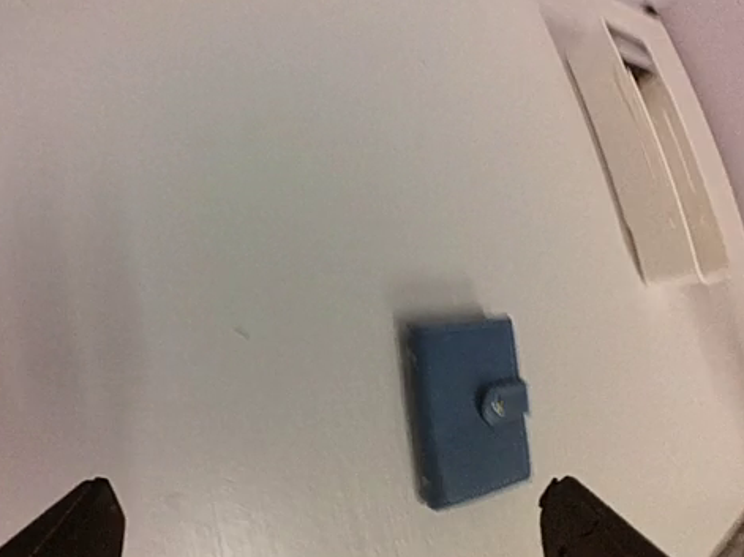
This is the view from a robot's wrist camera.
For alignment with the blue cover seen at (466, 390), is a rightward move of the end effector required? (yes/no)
Yes.
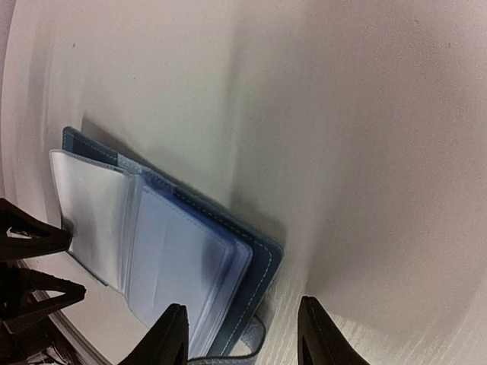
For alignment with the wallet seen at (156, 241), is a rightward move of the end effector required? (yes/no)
No.
